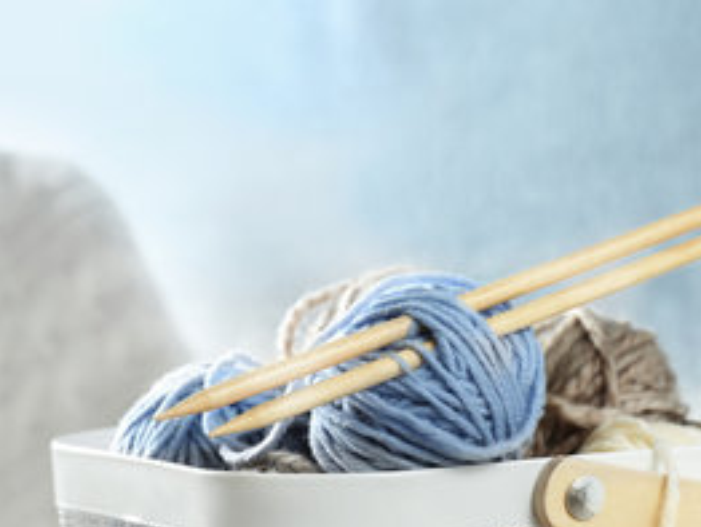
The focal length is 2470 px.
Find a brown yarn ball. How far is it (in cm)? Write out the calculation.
Position in the image: (600, 378)
Endpoints: (533, 434), (662, 349)
Size in pixels = √((662 - 533)² + (434 - 349)²) = 154 px
Actual size ≈ 6.9 cm
Distance from the camera = focal length · actual size / size in pixels = 2470 · 6.9 / 154 = 110.7 cm
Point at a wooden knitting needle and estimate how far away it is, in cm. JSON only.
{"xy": [482, 298], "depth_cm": 98.9}
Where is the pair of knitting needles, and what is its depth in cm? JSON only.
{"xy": [498, 292], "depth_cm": 99.2}
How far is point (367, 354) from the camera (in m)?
0.975
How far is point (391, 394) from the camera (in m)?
0.962
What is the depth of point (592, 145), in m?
1.445
